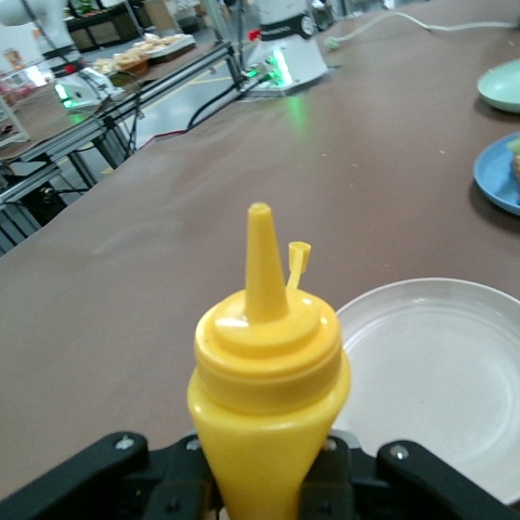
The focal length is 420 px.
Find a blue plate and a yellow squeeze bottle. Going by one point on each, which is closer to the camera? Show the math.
Blue plate: pixel (494, 173), depth ≈ 50.6 cm
Yellow squeeze bottle: pixel (270, 384), depth ≈ 9.6 cm
Compare the depths: 9.6 < 50.6
Closer to the camera: yellow squeeze bottle
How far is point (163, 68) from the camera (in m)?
1.83
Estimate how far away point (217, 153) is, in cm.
82.8
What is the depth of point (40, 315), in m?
0.55
